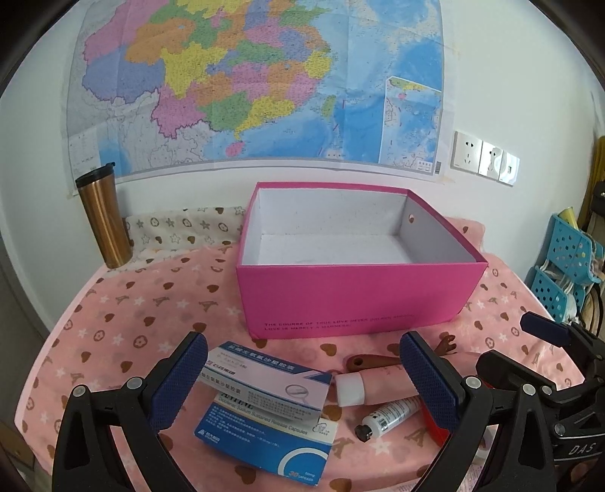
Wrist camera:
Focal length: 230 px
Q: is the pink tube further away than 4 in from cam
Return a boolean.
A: true
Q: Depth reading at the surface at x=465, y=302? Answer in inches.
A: approximately 9.8 in
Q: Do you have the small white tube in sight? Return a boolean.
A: true
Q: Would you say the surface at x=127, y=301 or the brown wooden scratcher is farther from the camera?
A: the surface at x=127, y=301
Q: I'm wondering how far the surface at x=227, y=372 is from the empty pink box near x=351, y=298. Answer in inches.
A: approximately 5.1 in
